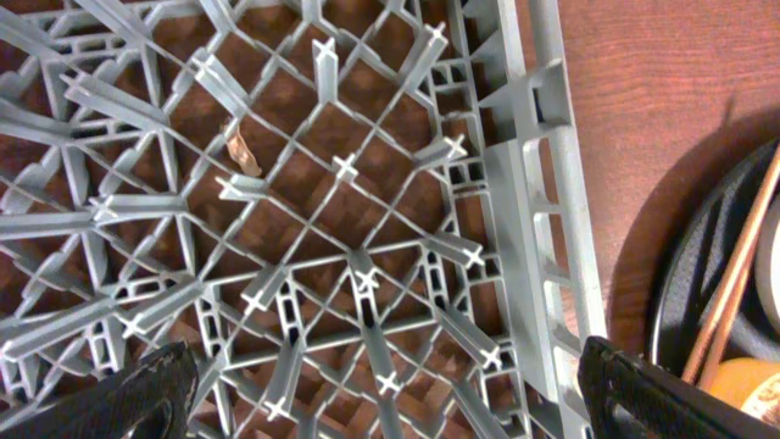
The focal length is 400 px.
The arm's lateral step to align the jaws with the round black tray at (705, 245) is 0.246 m right.
The approach-axis offset between the TCP and the round black tray at (705, 245) is 0.197 m.
